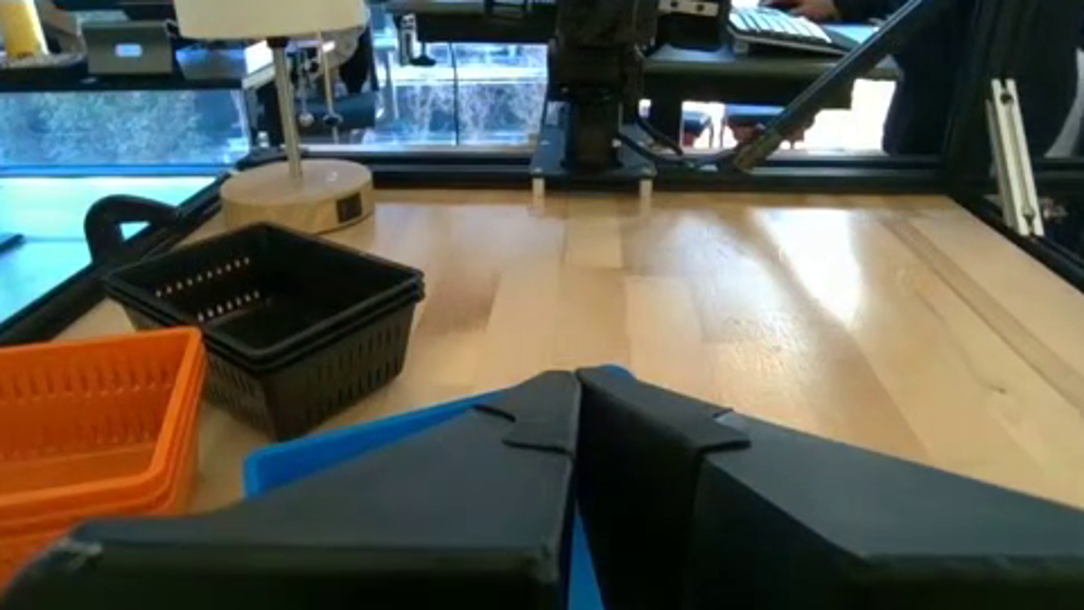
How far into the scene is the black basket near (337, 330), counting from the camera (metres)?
Close to 0.398m.

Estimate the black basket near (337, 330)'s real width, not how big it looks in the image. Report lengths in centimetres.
I'd put it at 18.9cm.

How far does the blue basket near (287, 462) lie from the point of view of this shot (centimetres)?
About 28.3cm from the camera.

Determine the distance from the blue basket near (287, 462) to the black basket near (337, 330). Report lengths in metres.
They're about 0.123m apart.

